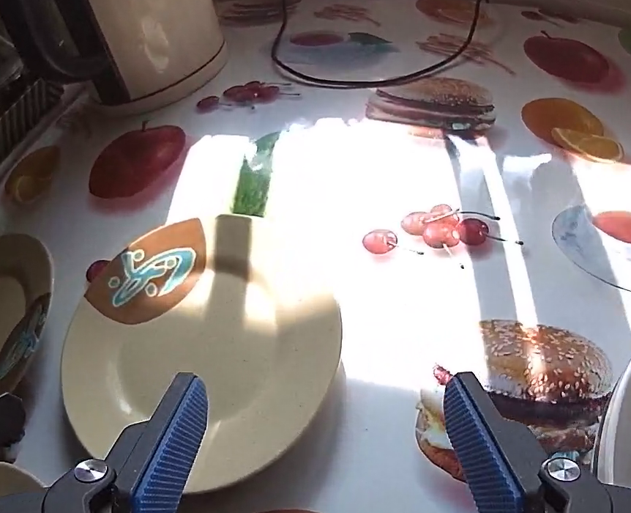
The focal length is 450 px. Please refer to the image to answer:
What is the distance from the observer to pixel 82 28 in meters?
0.289

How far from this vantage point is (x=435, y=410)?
0.186m

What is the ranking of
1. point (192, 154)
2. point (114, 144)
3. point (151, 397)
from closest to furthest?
1. point (151, 397)
2. point (192, 154)
3. point (114, 144)

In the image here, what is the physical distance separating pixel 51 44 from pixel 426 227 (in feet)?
0.939

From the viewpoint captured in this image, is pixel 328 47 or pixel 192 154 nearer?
pixel 192 154

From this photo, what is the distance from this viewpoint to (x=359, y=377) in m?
0.202

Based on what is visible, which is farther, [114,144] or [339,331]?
[114,144]

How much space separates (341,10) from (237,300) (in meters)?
0.358

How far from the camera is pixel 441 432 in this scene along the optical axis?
0.590ft

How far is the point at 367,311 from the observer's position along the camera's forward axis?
22.1 centimetres

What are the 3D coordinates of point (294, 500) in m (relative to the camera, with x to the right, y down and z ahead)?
(-0.009, 0.104, 0.172)

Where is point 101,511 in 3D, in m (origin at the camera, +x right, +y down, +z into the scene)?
(-0.039, 0.046, 0.066)

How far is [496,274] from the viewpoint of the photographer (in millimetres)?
221

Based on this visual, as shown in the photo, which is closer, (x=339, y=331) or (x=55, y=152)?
(x=339, y=331)

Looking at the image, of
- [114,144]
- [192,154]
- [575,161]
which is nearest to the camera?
[575,161]

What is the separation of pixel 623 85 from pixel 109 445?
0.450m

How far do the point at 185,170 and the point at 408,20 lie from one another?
26.9 cm

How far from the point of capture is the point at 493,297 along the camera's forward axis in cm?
21.3

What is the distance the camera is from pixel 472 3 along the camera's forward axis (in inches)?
16.23

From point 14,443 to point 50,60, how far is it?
25.6cm

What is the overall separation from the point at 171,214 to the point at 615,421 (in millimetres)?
267

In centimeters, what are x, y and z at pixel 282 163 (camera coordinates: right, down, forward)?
(-2.2, -6.1, 29.4)

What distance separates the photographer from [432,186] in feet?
0.859
